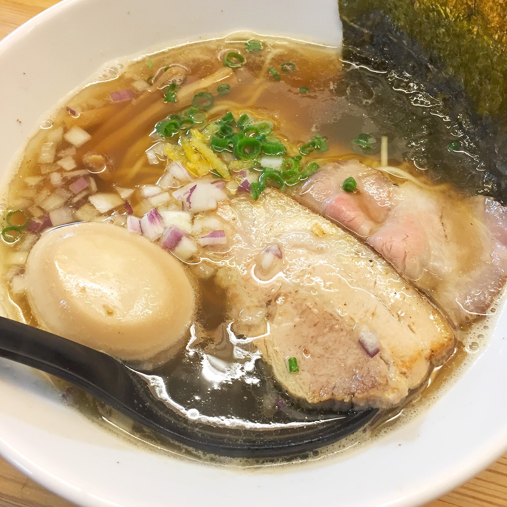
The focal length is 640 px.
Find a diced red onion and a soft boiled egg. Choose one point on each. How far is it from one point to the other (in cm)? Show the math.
Diced red onion: at (199, 196), depth ≈ 21.7 cm
Soft boiled egg: at (109, 289), depth ≈ 18.5 cm
Difference in the image plane ≈ 3.8 cm
Depth difference = 21.7 − 18.5 = 3.2 cm
Straight-line distance = √(difference in the image plane² + depth difference²) = √(3.8² + 3.2²) = 5.0 cm
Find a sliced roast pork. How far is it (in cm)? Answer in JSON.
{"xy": [324, 307], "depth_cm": 19.3}
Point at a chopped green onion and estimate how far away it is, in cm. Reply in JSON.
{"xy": [314, 145], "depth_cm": 23.5}
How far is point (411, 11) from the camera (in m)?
0.23
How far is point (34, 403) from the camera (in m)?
0.17
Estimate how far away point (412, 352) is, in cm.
18.2
